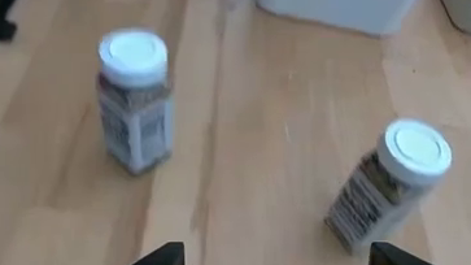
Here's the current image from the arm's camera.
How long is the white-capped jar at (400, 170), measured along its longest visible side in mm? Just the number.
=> 109
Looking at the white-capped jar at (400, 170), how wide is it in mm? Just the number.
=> 46
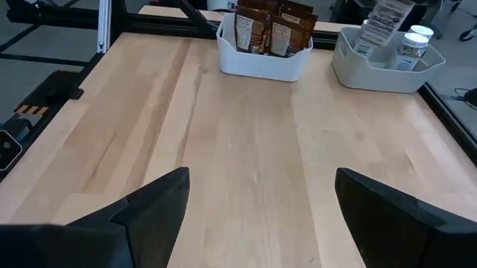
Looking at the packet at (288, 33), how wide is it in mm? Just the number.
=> 74
